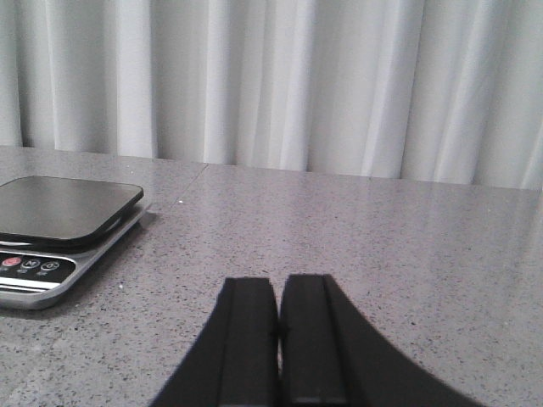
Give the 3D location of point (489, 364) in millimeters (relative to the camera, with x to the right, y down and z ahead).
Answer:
(145, 112, 277)

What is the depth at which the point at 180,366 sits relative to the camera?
0.232 feet

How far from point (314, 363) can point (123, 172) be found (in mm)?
604

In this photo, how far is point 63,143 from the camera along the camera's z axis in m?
0.731

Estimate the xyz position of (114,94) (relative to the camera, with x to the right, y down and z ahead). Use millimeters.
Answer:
(-266, -171, 726)

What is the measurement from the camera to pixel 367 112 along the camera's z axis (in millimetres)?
699

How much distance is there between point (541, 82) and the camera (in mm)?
655

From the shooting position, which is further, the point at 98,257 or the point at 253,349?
the point at 98,257

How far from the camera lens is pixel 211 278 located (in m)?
0.355

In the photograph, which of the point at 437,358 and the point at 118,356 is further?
the point at 437,358

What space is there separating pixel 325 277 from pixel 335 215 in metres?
0.422

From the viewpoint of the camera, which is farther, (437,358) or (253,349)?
(437,358)

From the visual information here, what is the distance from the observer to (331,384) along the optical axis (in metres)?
0.070

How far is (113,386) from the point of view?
0.237 meters

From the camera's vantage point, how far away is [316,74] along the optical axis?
686 millimetres

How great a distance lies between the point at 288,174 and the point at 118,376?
1.595 feet

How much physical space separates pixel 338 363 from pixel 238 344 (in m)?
0.018
